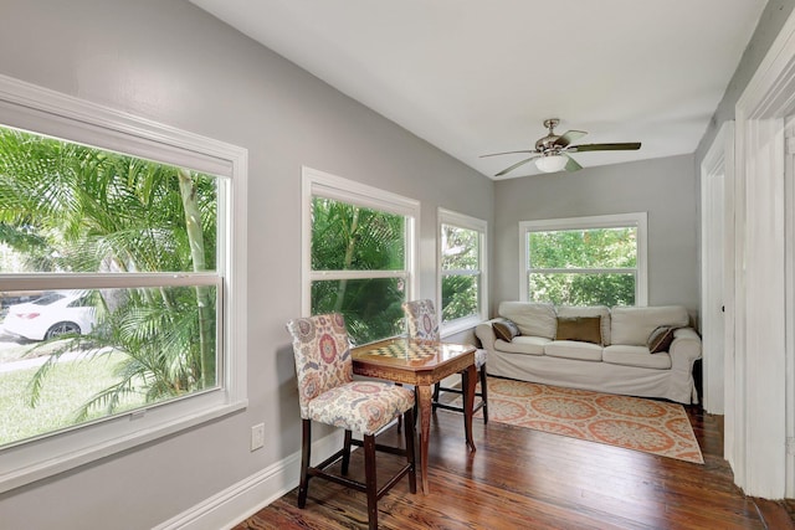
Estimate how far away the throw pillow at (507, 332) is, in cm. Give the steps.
Edges: (492, 330), (518, 330)
True size ≈ 29.8 cm
Size in pixels = 518 - 492 = 26 px
Focal length ≈ 400 px
Depth = focal length · true size / size in pixels = 400 · 29.8 / 26 = 458.5 cm
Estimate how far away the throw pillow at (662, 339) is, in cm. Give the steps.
Edges: (649, 352), (677, 328)
True size ≈ 35.9 cm
Size in pixels = √((677 - 649)² + (352 - 328)²) = 37 px
Depth = focal length · true size / size in pixels = 400 · 35.9 / 37 = 388.1 cm
